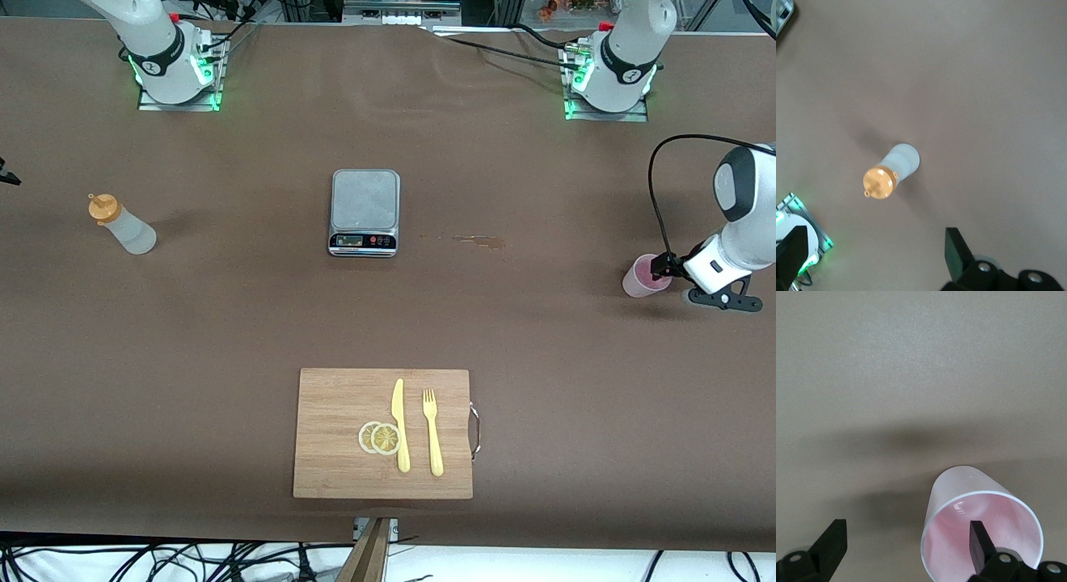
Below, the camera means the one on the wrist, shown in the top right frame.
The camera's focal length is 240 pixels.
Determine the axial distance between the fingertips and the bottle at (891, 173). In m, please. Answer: About 0.225 m.
